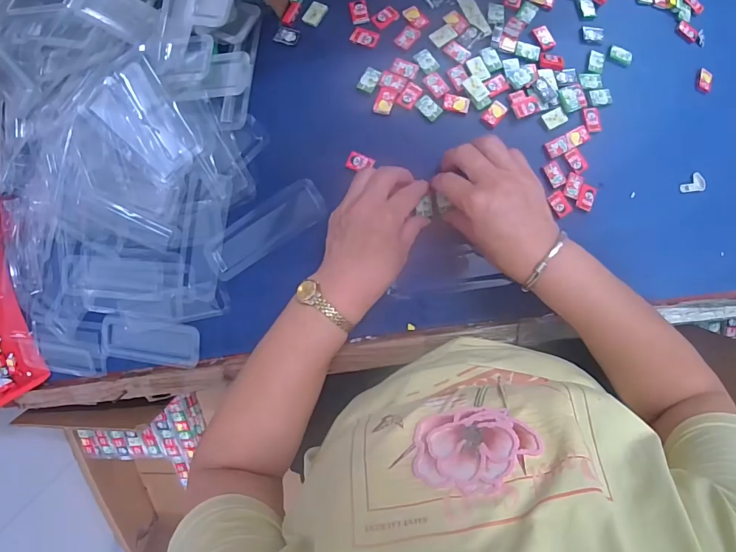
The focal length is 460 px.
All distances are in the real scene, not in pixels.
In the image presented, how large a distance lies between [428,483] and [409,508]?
0.02 metres

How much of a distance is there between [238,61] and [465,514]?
46.0cm

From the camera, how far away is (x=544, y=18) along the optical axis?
0.40 m

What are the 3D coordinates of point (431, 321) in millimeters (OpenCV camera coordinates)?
(66, 47, 469)

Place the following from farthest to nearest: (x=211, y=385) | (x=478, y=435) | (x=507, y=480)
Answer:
(x=211, y=385)
(x=478, y=435)
(x=507, y=480)

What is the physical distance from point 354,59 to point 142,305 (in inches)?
13.80

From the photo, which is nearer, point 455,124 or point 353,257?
point 353,257

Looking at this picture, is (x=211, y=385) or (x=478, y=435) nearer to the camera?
(x=478, y=435)

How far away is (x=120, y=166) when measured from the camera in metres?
0.43

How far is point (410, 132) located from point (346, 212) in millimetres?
113

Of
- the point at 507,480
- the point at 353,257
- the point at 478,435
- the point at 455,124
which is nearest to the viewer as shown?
the point at 507,480

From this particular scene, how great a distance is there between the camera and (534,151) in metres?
0.43

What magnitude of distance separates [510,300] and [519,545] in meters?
0.30

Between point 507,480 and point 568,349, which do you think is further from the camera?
point 568,349

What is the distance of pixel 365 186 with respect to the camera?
1.333 feet

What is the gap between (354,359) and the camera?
0.46 metres

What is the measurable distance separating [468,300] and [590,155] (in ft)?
0.67

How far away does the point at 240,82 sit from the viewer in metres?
0.43

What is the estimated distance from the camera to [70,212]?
472 mm

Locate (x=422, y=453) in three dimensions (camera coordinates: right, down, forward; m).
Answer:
(0.032, 0.105, 0.256)

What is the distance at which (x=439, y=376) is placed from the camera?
1.203 feet

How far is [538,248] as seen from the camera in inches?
14.08

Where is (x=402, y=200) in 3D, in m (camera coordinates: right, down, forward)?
(0.029, -0.065, 0.391)
